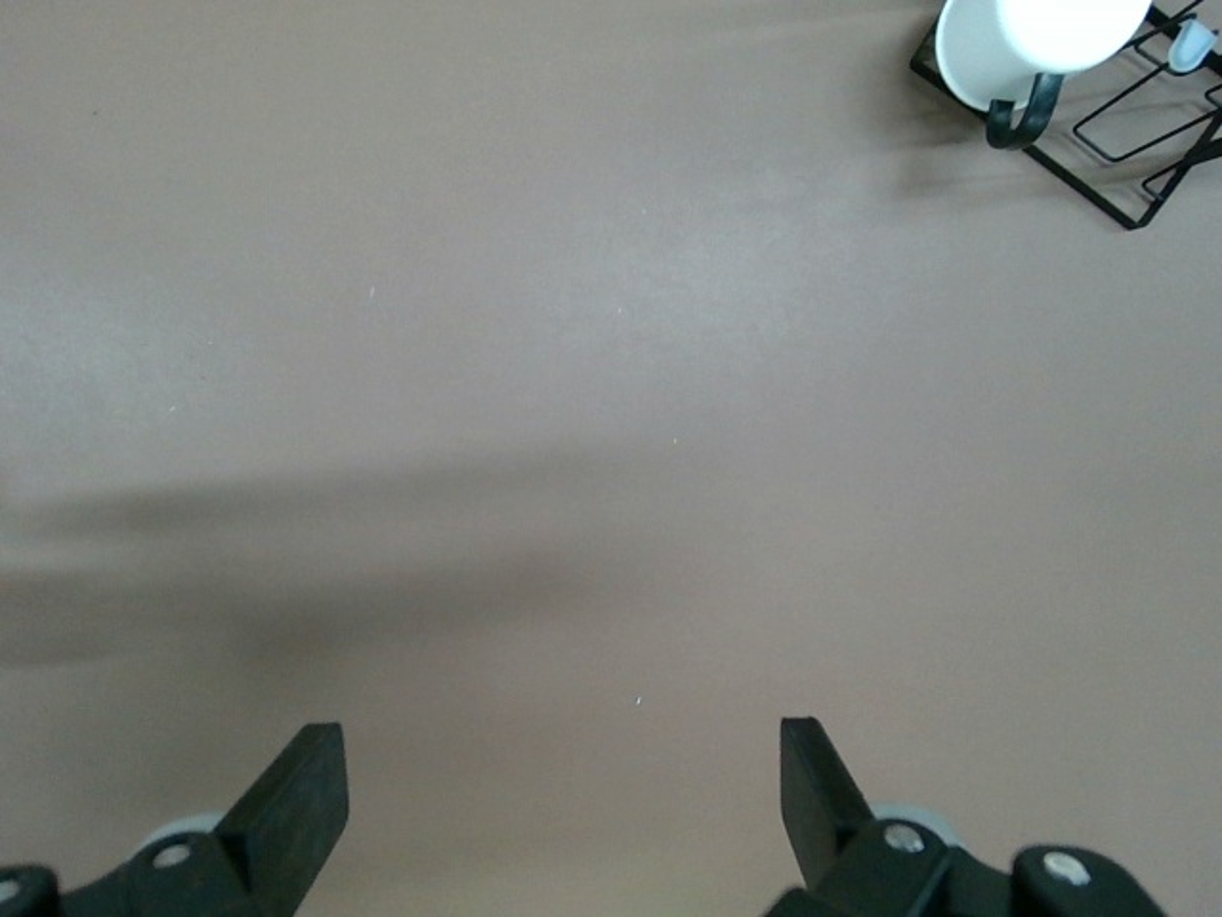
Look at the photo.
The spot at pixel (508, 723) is 0.0 cm above the table.
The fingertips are 43.4 cm off the table.
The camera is 58.8 cm above the table.
